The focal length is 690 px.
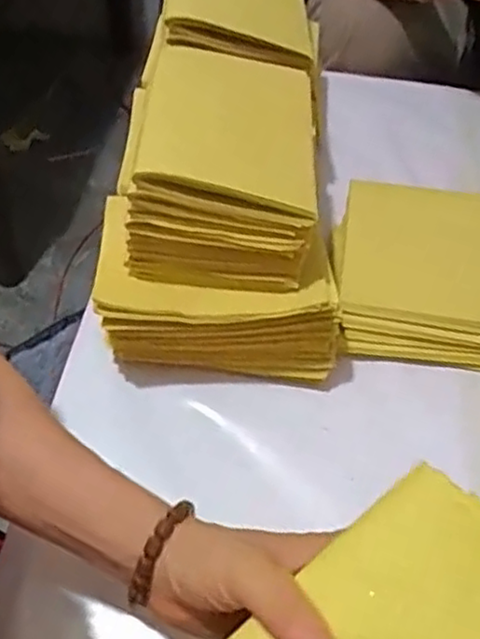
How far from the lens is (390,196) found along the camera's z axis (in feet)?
1.880

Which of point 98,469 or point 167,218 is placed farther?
point 167,218

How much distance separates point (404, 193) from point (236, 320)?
7.85 inches

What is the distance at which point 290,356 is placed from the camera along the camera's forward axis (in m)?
0.511

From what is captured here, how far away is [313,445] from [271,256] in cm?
14.6

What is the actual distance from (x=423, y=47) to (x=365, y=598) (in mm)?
668

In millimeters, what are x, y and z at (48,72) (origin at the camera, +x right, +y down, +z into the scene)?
(-584, -753, 2020)

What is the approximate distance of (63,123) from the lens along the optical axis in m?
2.047

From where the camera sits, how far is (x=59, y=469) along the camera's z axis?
0.352 m

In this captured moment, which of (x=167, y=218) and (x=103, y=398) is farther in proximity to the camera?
(x=103, y=398)

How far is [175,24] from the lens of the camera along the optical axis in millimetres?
511

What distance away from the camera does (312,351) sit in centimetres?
50.8

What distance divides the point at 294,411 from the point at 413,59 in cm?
46.7

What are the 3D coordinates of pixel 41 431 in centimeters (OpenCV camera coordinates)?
(-10.4, 5.8, 36.3)

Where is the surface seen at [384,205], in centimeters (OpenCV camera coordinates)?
(11.8, -9.4, 56.8)

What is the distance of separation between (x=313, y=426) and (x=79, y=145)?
1.746 meters

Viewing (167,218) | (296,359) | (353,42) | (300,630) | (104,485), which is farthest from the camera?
(353,42)

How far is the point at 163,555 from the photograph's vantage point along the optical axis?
0.330 m

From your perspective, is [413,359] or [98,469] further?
[413,359]

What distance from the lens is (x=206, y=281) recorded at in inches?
18.66

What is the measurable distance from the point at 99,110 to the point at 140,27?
0.919ft

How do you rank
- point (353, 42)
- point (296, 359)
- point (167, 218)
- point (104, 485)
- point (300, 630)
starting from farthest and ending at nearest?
point (353, 42), point (296, 359), point (167, 218), point (104, 485), point (300, 630)

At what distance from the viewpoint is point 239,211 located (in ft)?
1.395
